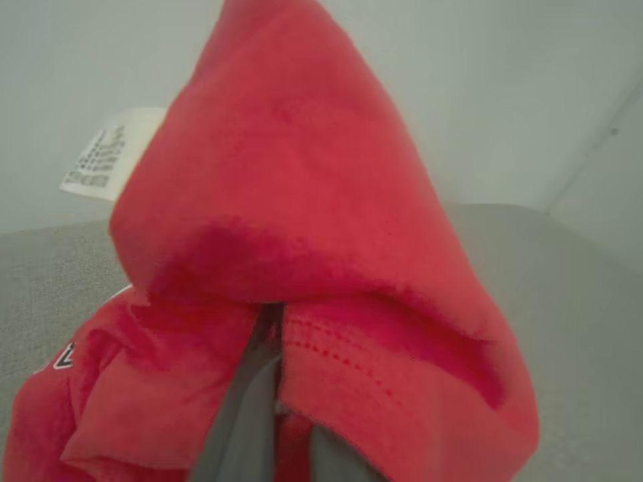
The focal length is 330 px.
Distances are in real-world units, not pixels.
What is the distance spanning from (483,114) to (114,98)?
60.7 centimetres

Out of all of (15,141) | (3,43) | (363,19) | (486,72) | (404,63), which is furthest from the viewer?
(486,72)

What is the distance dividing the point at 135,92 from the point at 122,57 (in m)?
0.04

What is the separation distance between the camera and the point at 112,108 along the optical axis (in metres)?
0.36

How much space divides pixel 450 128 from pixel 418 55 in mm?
170

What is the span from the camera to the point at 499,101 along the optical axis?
25.42 inches

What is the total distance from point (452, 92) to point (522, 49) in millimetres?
137

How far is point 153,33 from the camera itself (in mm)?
340

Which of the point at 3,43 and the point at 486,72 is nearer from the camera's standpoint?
the point at 3,43

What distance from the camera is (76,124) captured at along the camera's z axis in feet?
1.15

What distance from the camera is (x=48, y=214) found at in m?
0.39

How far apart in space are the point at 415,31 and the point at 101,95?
1.350ft

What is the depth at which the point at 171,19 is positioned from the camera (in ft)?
1.12

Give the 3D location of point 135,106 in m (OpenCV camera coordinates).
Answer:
(-0.214, -0.156, 0.372)

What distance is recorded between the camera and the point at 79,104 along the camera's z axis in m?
0.34

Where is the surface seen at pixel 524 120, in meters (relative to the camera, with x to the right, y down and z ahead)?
(0.382, -0.227, 0.680)

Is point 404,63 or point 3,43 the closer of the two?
point 3,43

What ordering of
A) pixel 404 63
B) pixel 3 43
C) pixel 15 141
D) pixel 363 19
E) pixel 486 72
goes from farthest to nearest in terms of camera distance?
pixel 486 72
pixel 404 63
pixel 363 19
pixel 15 141
pixel 3 43

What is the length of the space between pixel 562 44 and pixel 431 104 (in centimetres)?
25.2

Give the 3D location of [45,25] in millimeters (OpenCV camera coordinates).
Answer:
(-255, -201, 289)

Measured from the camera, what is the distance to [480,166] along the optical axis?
2.368ft

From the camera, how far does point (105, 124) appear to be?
36.6 cm
